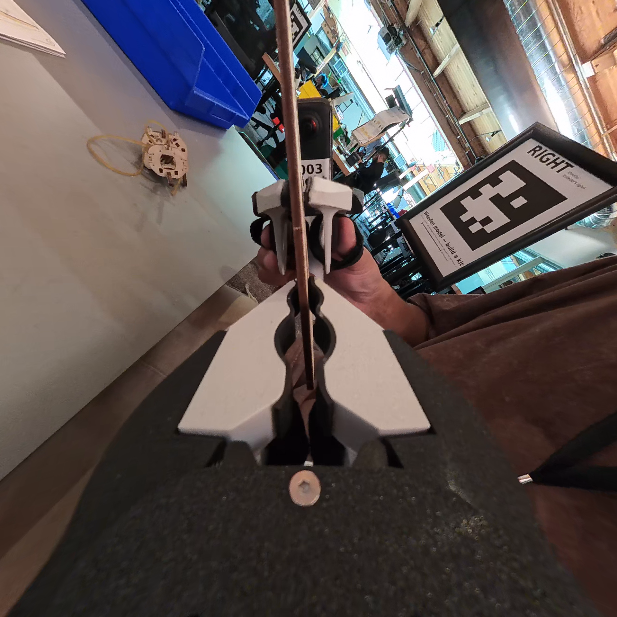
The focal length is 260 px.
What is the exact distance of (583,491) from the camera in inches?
7.31

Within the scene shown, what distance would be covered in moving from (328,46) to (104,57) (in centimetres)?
659.3

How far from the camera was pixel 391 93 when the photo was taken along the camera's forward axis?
2.307m

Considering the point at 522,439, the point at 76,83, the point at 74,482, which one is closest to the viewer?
the point at 74,482

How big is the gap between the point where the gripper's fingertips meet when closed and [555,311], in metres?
0.300

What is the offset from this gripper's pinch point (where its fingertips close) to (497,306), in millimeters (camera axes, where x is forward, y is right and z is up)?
(197, 256, -12)

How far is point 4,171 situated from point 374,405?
0.271 m

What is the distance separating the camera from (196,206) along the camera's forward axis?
0.324m

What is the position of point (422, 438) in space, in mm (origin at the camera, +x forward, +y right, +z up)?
(62, 27, -31)

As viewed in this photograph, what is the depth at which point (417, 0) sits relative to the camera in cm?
459.7

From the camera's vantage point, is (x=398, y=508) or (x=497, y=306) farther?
(x=497, y=306)

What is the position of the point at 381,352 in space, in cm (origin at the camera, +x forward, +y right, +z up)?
(8.7, 2.5, -1.5)

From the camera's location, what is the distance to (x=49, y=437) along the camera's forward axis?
12.5cm

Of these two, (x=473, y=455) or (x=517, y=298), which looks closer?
(x=473, y=455)

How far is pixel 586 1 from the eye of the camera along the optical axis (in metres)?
2.546

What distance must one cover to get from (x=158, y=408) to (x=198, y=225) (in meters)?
0.284

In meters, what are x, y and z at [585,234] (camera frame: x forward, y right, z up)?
(3.954, 4.224, 1.136)

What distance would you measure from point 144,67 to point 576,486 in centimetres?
69.0

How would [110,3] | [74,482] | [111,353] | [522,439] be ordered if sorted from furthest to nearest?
[110,3] → [522,439] → [111,353] → [74,482]

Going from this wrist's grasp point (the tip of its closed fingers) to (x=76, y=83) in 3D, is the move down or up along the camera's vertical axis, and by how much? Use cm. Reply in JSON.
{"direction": "up", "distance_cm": 22.3}

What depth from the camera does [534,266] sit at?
4659 mm

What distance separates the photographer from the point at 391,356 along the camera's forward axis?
0.086 metres

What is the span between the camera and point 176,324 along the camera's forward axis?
0.212 metres

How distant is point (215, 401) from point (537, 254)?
20.929ft

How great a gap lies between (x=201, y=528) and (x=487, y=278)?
5.831 meters

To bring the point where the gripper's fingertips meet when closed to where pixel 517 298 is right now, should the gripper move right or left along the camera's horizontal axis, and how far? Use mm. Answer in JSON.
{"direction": "right", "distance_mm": 274}

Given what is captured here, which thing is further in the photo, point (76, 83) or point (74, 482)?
point (76, 83)
